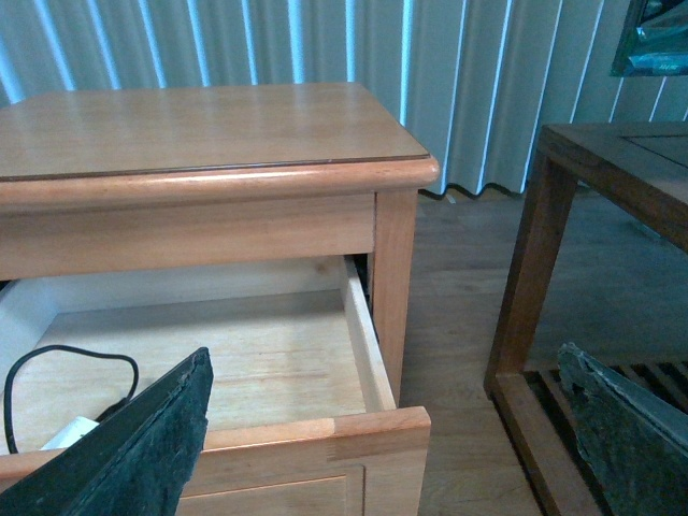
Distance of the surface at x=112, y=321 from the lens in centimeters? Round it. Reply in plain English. The depth is 49cm.
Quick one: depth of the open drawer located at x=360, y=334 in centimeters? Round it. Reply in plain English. Estimated at 39cm.
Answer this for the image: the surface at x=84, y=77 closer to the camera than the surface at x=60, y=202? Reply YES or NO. NO
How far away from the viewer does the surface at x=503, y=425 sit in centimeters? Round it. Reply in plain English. I'd estimate 73cm.
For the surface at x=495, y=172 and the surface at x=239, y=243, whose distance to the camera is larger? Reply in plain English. I think the surface at x=495, y=172.
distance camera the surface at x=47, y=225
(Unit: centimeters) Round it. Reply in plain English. Looks like 34cm.
